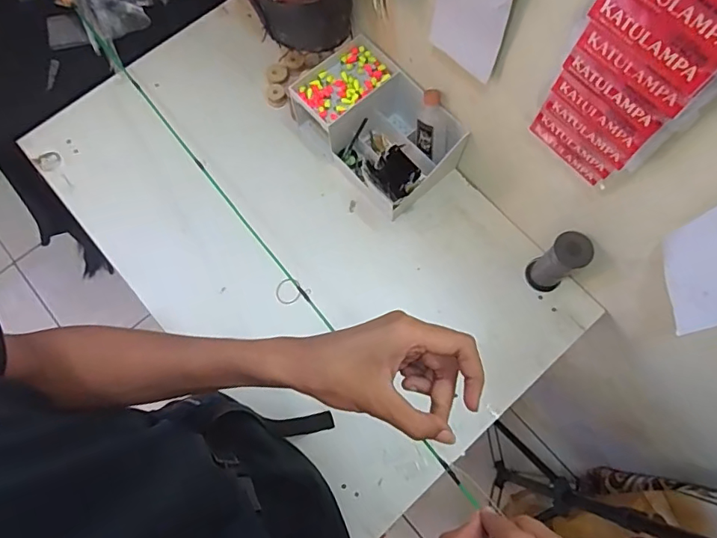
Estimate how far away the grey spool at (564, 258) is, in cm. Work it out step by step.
Endpoints: (533, 288), (588, 236)
Real size ~ 10.3 cm
Size in the image = sqrt((588 - 533)**2 + (288 - 236)**2) = 76 px
Focal length ~ 500 px
Depth = focal length * real size / size in the image = 500 * 10.3 / 76 = 67.8 cm
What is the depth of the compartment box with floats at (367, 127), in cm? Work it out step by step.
Endpoints: (311, 68), (437, 182)
Real size ~ 25.7 cm
Size in the image = sqrt((437 - 311)**2 + (182 - 68)**2) = 170 px
Depth = focal length * real size / size in the image = 500 * 25.7 / 170 = 75.6 cm
